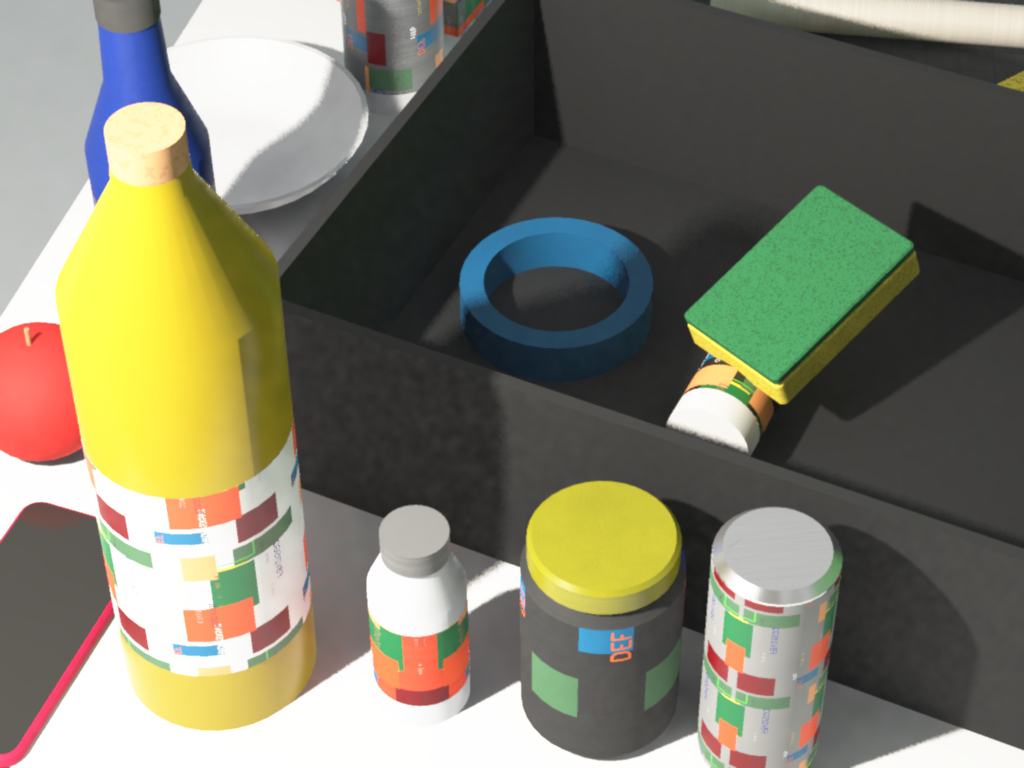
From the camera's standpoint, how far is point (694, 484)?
3.454 feet

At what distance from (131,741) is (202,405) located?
21.2 cm

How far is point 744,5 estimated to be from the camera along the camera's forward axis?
142.8 cm

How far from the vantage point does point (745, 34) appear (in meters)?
1.258

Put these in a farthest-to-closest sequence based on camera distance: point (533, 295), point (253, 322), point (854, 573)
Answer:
point (533, 295) → point (854, 573) → point (253, 322)

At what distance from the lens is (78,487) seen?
46.74 inches

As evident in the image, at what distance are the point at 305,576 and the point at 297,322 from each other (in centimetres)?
12.0

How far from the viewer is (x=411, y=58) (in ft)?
4.482

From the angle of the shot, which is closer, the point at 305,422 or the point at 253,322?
the point at 253,322

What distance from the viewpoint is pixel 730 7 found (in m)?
1.429

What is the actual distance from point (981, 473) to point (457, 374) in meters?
0.283

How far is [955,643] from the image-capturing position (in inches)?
41.12

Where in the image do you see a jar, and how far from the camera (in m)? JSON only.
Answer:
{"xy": [601, 618], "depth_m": 1.000}

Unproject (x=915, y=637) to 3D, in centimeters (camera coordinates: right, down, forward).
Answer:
(17.7, 11.1, 105.4)

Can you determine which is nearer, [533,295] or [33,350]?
[33,350]

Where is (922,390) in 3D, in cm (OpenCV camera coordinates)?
(20.9, 0.3, 122.7)

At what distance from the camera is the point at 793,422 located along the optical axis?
3.975 ft

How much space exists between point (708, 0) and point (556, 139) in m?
0.165
